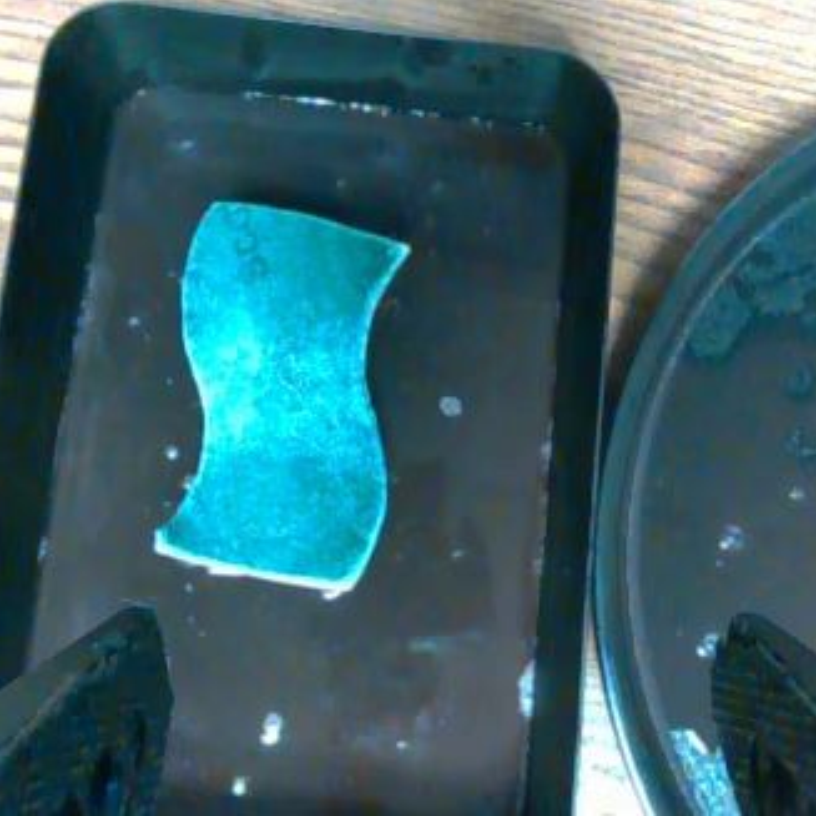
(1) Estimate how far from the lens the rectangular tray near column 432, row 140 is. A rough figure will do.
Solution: 12 inches
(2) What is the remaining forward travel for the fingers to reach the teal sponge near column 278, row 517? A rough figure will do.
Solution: 5 inches
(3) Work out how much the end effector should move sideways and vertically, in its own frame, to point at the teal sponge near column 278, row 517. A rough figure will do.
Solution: left 2 inches, down 3 inches
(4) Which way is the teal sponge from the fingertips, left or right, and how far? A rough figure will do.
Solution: left 2 inches
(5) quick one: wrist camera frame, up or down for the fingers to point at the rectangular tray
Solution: up
